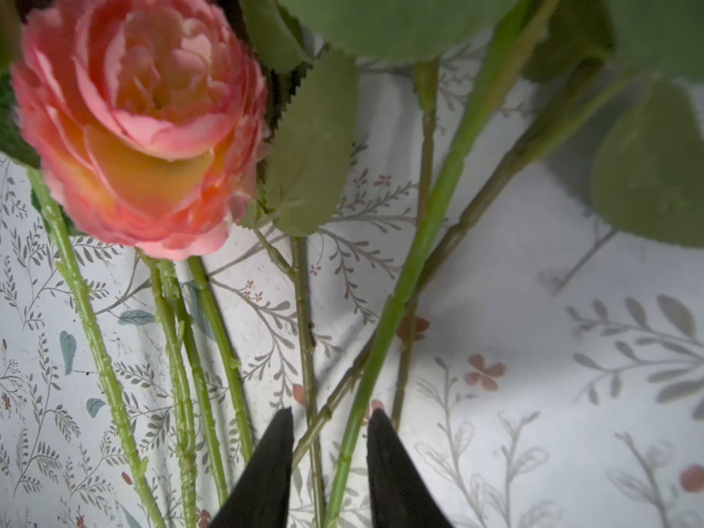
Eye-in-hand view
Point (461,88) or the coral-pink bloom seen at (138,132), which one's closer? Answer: the coral-pink bloom seen at (138,132)
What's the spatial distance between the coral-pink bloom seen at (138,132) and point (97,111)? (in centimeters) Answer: 1.0 centimeters
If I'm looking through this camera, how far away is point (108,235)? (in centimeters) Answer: 7.9 centimeters
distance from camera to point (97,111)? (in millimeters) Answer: 66 millimeters
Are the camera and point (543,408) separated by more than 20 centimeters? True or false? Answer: false
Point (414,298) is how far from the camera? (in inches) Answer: 4.1 inches
